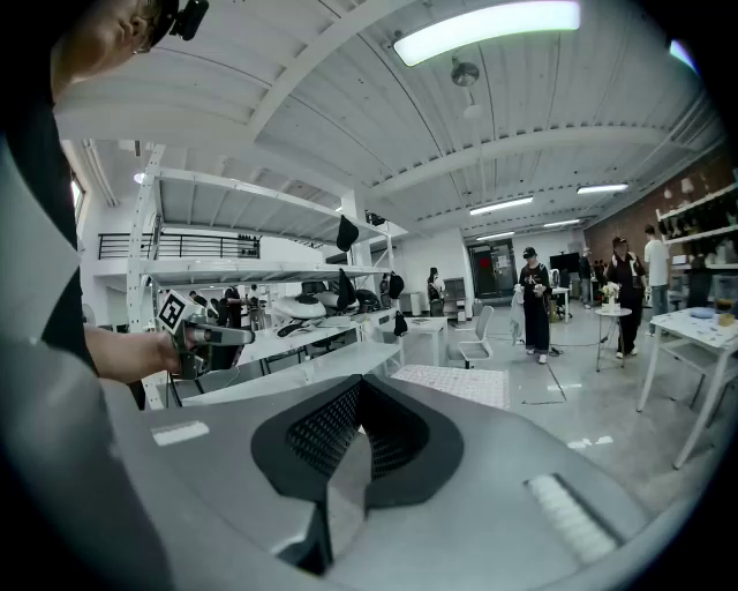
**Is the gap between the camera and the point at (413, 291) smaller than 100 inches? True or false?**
False

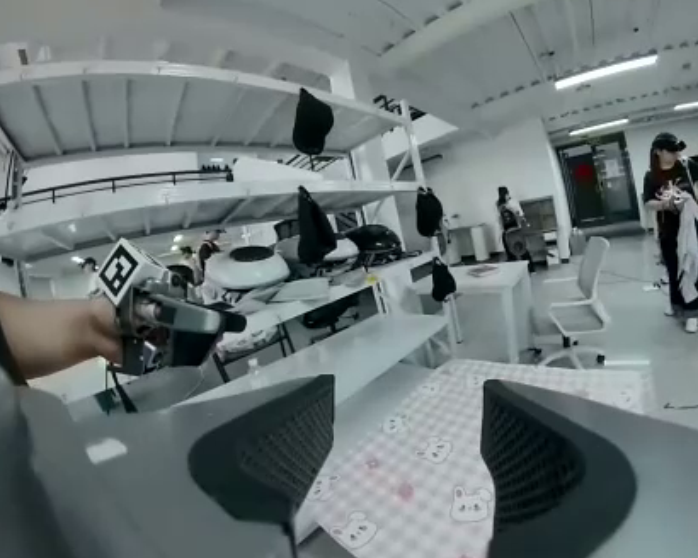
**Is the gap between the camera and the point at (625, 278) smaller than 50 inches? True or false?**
False

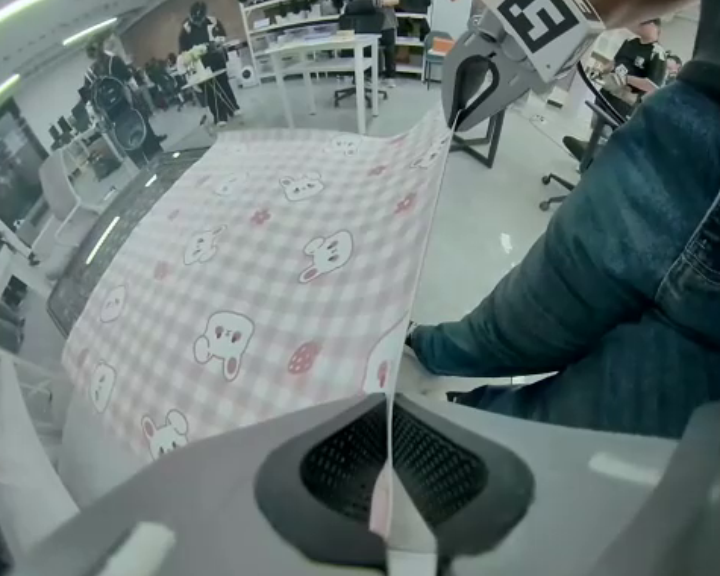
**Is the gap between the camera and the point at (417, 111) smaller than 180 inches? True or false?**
True

